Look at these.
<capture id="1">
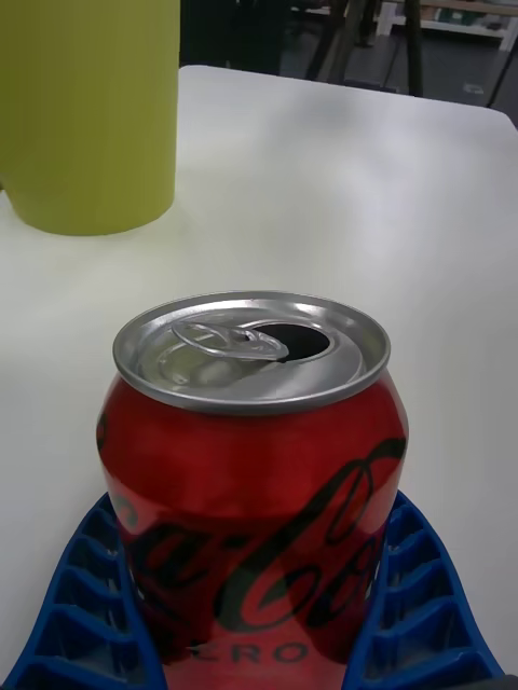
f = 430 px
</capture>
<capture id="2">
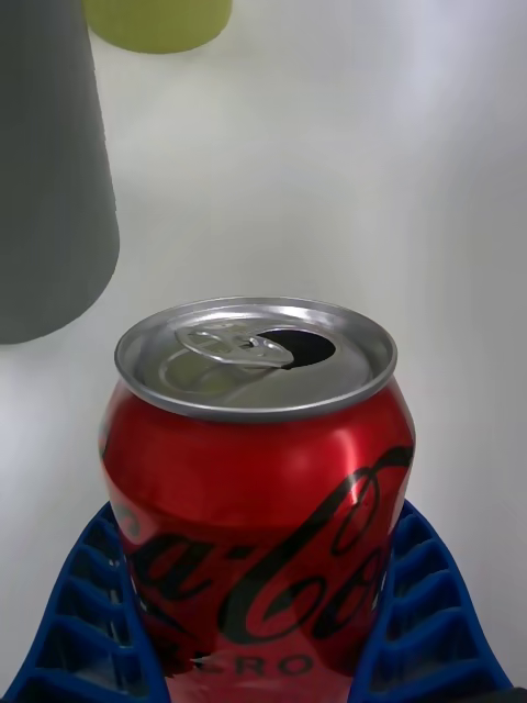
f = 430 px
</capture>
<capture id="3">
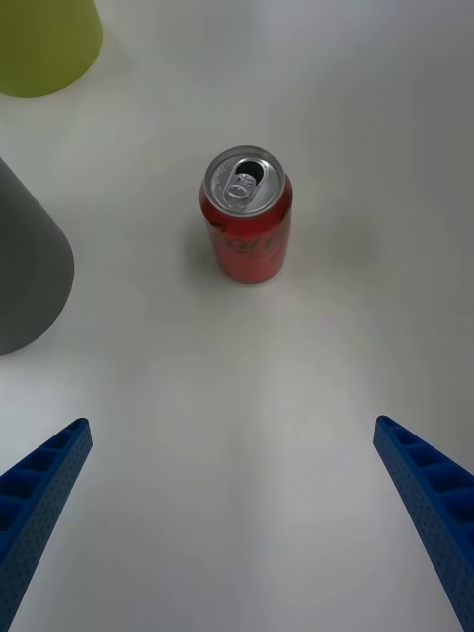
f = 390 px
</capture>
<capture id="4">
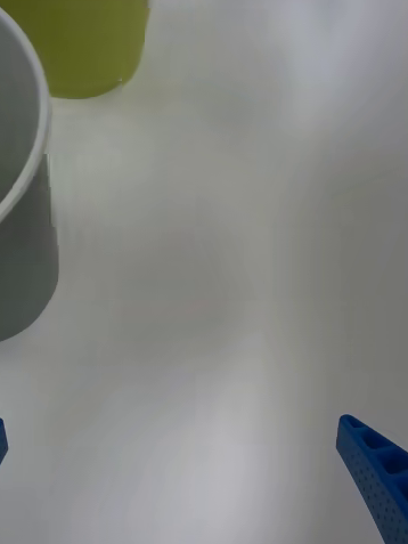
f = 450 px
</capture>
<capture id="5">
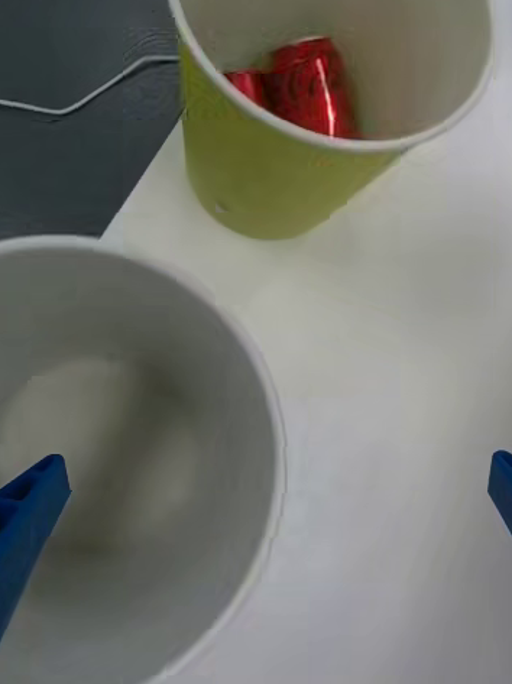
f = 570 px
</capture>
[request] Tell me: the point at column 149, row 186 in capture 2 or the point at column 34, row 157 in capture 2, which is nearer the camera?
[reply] Looking at the point at column 149, row 186 in capture 2 and the point at column 34, row 157 in capture 2, the camera sits closer to the point at column 34, row 157 in capture 2.
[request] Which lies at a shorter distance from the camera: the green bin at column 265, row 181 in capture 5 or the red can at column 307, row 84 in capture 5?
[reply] Of the red can at column 307, row 84 in capture 5 and the green bin at column 265, row 181 in capture 5, the one nearer the lens is the green bin.
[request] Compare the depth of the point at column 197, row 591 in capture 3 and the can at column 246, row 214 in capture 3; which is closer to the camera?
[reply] Of the point at column 197, row 591 in capture 3 and the can at column 246, row 214 in capture 3, the lower depth value goes to the can at column 246, row 214 in capture 3.
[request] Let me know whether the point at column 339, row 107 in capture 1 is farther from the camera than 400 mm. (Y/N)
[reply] Y
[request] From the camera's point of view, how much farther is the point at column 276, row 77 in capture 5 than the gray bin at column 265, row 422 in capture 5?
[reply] From the viewpoint, the point at column 276, row 77 in capture 5 is farther than the gray bin at column 265, row 422 in capture 5 by approximately 155 mm.
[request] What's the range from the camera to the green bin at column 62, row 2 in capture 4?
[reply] The green bin at column 62, row 2 in capture 4 sits 413 mm from the camera.
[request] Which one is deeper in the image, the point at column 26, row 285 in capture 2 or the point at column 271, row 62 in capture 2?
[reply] Out of the point at column 271, row 62 in capture 2 and the point at column 26, row 285 in capture 2, the one further from the camera is the point at column 271, row 62 in capture 2.
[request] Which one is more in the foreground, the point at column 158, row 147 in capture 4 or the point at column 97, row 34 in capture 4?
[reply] Checking the point at column 158, row 147 in capture 4 against the point at column 97, row 34 in capture 4, the one with less depth is the point at column 97, row 34 in capture 4.
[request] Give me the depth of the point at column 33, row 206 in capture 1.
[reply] The depth at the point at column 33, row 206 in capture 1 is 377 mm.
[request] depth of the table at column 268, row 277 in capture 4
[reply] The picture puts the table at column 268, row 277 in capture 4 at a depth of 490 mm.
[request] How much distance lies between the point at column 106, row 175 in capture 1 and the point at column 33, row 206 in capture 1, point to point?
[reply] Measured point to point, the point at column 106, row 175 in capture 1 and the point at column 33, row 206 in capture 1 are 75 mm apart.
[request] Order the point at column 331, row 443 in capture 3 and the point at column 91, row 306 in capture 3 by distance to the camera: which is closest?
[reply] Comparing how far the point at column 331, row 443 in capture 3 and the point at column 91, row 306 in capture 3 are from the camera, the nearer is the point at column 331, row 443 in capture 3.
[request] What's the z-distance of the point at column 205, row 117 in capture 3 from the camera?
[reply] Judging by eye, the point at column 205, row 117 in capture 3 is 426 mm from the camera.
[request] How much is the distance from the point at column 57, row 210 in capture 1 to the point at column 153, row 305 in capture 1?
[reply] The distance of the point at column 57, row 210 in capture 1 from the point at column 153, row 305 in capture 1 is about 140 mm.
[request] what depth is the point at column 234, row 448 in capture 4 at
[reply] Seen from the camera, the point at column 234, row 448 in capture 4 lies at a depth of 417 mm.
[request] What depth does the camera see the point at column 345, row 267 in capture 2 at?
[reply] The point at column 345, row 267 in capture 2 has a depth from the camera of 353 mm.
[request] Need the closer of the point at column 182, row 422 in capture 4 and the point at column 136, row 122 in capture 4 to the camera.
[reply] Of the two, the point at column 182, row 422 in capture 4 and the point at column 136, row 122 in capture 4, the one nearest the camera is the point at column 182, row 422 in capture 4.
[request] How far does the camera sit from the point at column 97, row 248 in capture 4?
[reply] The point at column 97, row 248 in capture 4 is at a depth of 470 mm.
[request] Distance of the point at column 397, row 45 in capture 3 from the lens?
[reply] Along the camera's viewing axis, the point at column 397, row 45 in capture 3 is 430 mm out.
